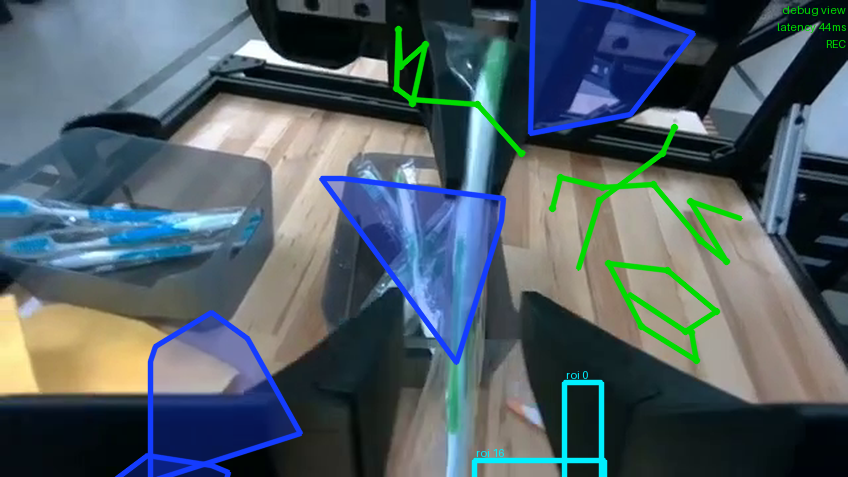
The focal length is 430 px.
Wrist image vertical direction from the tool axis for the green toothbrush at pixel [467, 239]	up
